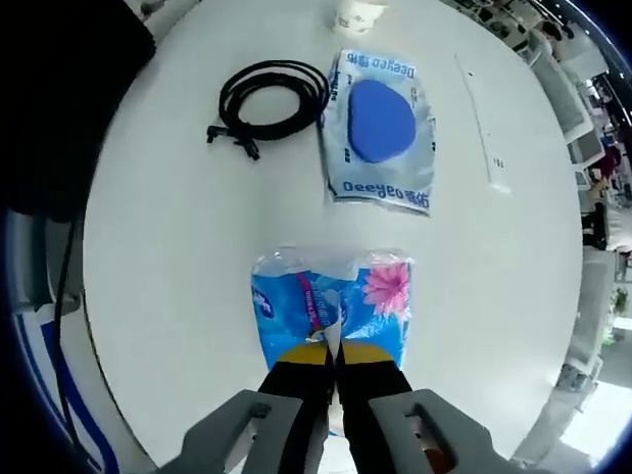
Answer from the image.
> The point at (236, 144) closer than 30 centimetres to the lens?
yes
> How far is the white round table near (169, 240) from me, looking through this camera? (in cm) Roughly is fine. Reply in plain English.
In camera coordinates, the white round table near (169, 240) has a depth of 18 centimetres.
> The point at (211, 127) is how far from the camera? (in cm) Roughly is fine. Reply in plain English.
The point at (211, 127) is at a depth of 18 centimetres.
